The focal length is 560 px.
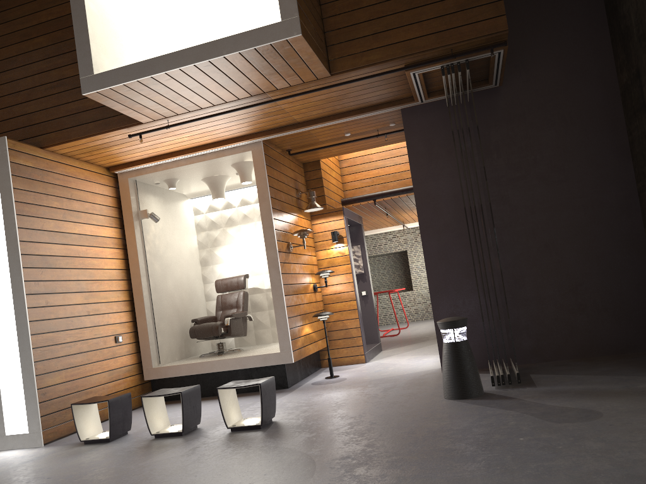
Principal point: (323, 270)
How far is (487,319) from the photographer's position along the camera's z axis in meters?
5.04

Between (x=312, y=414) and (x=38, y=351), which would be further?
(x=38, y=351)

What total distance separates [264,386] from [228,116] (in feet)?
9.41

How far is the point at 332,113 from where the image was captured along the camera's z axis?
6.26 metres

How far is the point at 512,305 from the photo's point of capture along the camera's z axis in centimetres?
610

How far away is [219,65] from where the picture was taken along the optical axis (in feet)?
15.2

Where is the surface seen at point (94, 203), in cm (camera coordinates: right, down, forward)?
(-277, -80, 677)

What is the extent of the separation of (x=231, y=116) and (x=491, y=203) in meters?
2.98

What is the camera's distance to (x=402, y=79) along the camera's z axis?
18.2 feet

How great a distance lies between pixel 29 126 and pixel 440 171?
4550 millimetres

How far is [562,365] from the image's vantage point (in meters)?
5.68

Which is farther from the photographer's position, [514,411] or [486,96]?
[486,96]

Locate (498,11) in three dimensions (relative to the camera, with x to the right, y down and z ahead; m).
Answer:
(1.51, -2.24, 4.82)

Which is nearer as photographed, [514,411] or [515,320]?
[514,411]

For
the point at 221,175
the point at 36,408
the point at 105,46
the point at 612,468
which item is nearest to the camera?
the point at 612,468

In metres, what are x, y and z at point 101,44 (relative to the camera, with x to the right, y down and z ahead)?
(-1.96, -2.00, 4.96)

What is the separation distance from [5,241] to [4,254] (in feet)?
0.44

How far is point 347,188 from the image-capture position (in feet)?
31.6

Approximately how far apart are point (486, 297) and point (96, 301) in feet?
14.6

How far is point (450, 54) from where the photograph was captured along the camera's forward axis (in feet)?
16.7

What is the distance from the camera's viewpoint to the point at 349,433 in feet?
13.7

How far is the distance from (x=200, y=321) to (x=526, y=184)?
4.64 metres

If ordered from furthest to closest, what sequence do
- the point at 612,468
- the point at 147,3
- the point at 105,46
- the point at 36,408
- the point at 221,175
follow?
the point at 221,175
the point at 147,3
the point at 36,408
the point at 105,46
the point at 612,468
